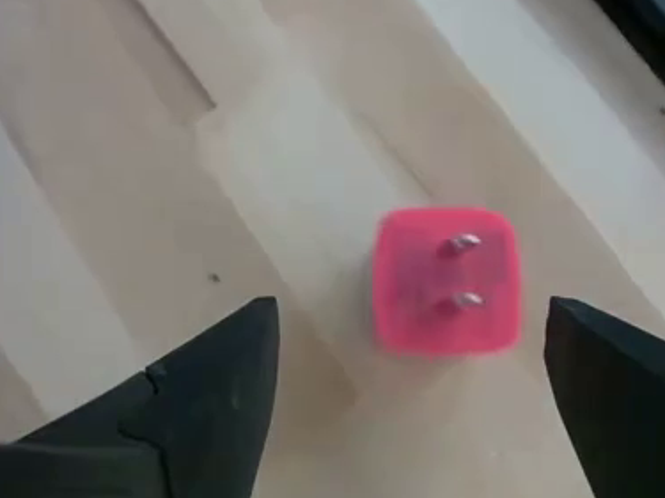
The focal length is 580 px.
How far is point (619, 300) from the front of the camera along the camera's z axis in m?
0.170

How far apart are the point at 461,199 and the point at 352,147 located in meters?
0.037

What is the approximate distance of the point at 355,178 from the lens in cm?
17.5

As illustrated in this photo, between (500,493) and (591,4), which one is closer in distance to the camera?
(500,493)

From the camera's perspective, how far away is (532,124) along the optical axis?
0.179 metres

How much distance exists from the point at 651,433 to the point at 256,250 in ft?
0.388

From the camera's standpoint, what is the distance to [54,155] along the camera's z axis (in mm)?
176

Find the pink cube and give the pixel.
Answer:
(447, 282)

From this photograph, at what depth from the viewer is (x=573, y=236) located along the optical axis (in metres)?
0.173

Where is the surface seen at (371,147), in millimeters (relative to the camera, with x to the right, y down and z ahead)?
(12, -31, 177)

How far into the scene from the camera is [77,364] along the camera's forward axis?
164mm

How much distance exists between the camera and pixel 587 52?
184 millimetres

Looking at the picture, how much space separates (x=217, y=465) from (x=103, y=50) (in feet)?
0.496

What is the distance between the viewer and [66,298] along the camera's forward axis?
16.8 centimetres

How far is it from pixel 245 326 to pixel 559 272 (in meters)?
0.114

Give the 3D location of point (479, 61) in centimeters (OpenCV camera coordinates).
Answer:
(4.8, -6.1, 18.3)

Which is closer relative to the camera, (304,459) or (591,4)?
(304,459)
